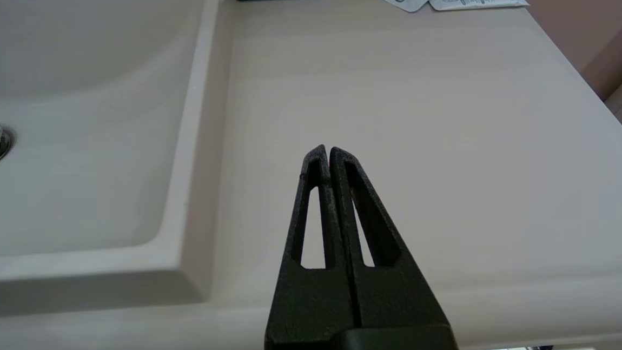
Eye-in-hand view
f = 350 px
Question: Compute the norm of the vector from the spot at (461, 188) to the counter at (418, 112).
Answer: Around 9.0 cm.

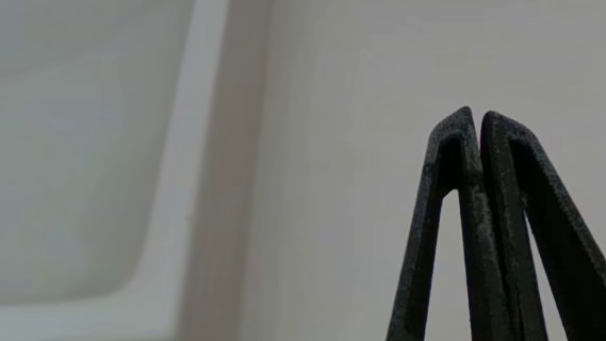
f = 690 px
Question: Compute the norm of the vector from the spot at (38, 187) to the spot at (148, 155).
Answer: Around 6.0 cm.

